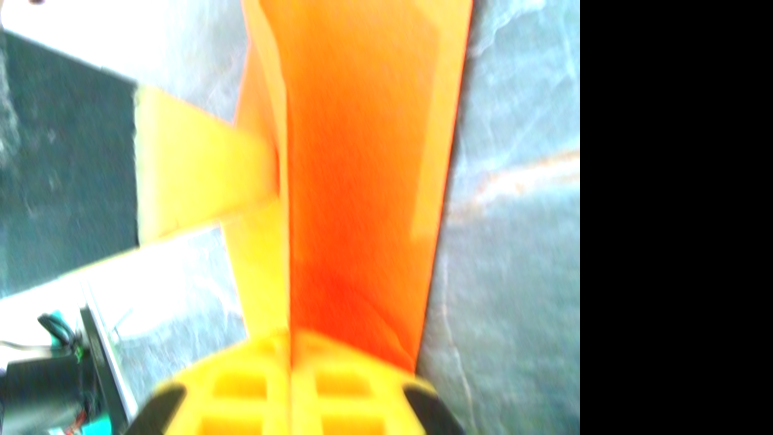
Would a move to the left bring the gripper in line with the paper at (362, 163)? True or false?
False.
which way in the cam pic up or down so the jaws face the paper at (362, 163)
Up.
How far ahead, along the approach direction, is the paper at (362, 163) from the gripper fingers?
~0.7 inches.
